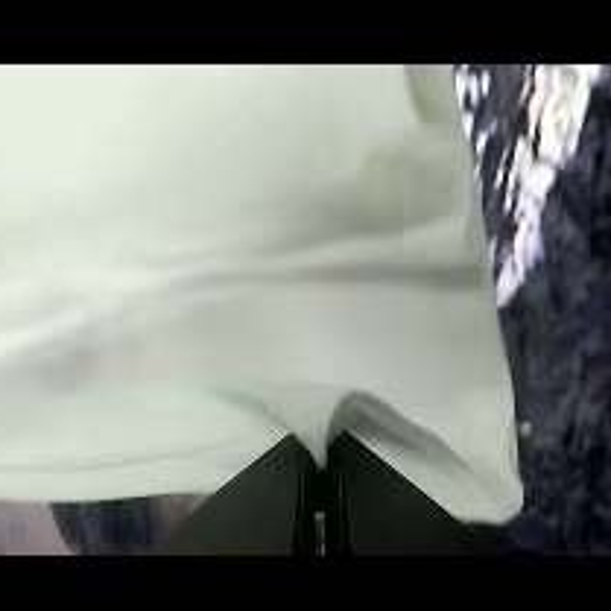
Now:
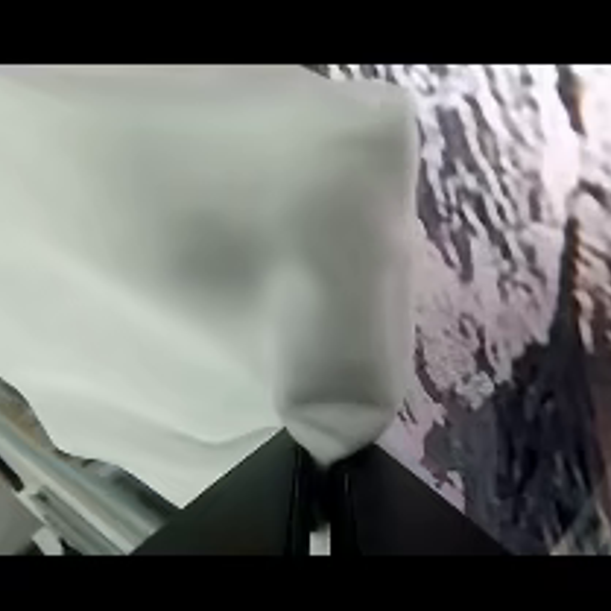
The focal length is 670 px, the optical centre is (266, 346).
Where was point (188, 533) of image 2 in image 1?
on the gripper
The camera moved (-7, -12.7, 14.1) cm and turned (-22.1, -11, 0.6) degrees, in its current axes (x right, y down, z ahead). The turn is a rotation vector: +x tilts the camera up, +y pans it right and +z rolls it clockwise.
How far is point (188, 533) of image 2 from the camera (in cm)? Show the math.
Same point in image 1: it moves with the camera, so can't triangulate
Depth ~ 10.8 cm
